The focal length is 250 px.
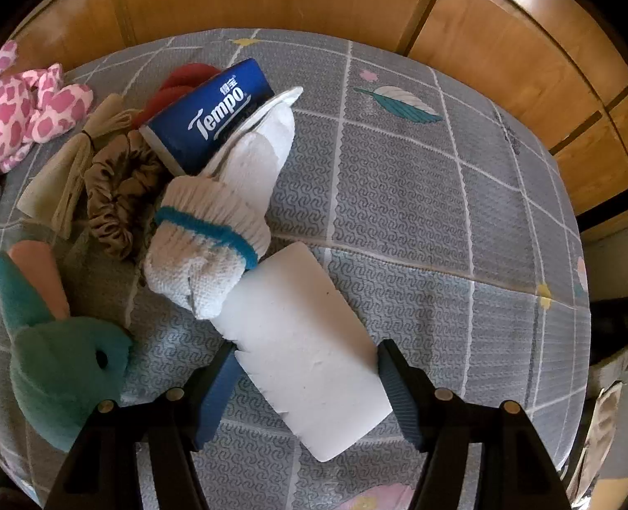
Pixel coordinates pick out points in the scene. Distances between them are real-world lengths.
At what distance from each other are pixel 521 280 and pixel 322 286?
177 millimetres

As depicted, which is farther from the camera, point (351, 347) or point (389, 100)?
point (389, 100)

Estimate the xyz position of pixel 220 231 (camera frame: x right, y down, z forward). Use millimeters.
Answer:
(-35, -9, 91)

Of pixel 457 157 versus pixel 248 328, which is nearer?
pixel 248 328

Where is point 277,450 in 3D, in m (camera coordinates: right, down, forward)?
(-0.019, 0.099, 0.101)

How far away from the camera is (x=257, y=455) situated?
0.098 m

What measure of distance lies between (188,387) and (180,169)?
0.330 feet

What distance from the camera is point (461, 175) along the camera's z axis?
180 mm

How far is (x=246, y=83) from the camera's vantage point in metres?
0.113

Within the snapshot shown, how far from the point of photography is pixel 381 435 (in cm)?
11.1

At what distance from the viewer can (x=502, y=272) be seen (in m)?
0.159

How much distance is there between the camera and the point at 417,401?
6.8cm

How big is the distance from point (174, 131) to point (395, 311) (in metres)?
0.149

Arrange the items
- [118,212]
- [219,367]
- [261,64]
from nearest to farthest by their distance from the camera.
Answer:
[219,367] < [118,212] < [261,64]

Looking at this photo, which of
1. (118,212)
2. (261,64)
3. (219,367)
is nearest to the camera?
(219,367)

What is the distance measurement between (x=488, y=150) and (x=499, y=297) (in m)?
0.155

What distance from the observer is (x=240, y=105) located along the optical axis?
117 mm

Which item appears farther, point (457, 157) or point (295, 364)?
point (457, 157)

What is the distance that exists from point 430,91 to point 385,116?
97 millimetres

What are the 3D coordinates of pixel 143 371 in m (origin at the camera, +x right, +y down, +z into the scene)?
(-0.090, 0.060, 0.101)

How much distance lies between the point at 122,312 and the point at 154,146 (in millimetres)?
91

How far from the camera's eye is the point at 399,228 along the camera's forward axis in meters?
0.152

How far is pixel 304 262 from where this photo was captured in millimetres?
123
